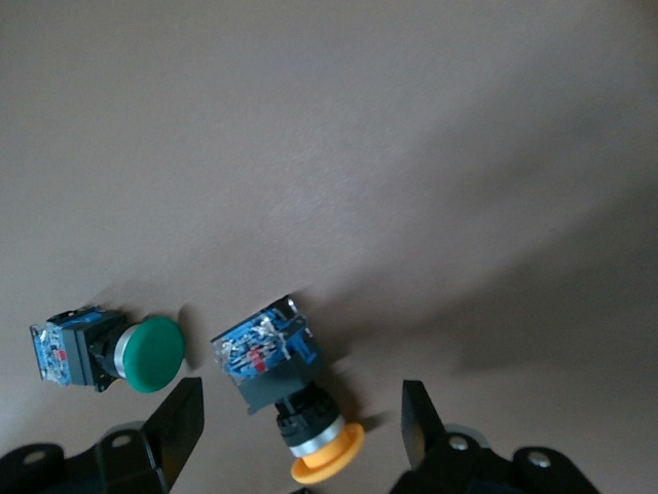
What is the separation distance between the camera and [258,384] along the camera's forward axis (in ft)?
0.592

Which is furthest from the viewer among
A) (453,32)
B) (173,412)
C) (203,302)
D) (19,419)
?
(19,419)

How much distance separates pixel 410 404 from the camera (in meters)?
0.133

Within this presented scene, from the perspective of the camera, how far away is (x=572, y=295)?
0.163m

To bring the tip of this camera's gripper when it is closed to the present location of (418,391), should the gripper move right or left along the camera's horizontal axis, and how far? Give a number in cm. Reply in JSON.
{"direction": "right", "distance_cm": 4.1}

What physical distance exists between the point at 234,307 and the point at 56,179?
13.1cm

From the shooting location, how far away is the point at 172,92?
19.7 centimetres

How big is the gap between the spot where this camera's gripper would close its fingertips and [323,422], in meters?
0.024

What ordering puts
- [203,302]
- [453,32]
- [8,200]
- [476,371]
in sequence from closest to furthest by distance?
[453,32], [476,371], [203,302], [8,200]

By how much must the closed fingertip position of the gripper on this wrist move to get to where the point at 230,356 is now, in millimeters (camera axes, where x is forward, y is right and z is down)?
(19, -36, -10)

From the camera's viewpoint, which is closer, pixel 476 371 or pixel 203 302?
pixel 476 371

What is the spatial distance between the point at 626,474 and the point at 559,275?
0.303ft

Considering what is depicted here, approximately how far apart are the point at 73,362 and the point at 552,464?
0.221m

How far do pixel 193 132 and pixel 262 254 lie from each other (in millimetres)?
70

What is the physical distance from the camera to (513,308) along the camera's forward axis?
0.170 metres

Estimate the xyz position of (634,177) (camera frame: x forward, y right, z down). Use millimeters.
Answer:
(149, 115, -27)

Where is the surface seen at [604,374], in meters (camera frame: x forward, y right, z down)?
(0.165, 0.114, 0.053)

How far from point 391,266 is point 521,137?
0.076 m

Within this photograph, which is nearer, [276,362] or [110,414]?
[276,362]

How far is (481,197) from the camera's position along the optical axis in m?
0.166

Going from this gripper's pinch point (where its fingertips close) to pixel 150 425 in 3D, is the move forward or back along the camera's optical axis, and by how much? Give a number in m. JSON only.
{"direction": "back", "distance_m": 0.045}

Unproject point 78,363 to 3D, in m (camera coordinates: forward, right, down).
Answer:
(0.206, -0.133, 0.060)

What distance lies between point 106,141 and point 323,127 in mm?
123

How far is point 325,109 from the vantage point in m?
0.178

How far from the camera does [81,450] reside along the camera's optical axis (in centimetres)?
26.4

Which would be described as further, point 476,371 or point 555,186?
point 476,371

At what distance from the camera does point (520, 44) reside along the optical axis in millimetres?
152
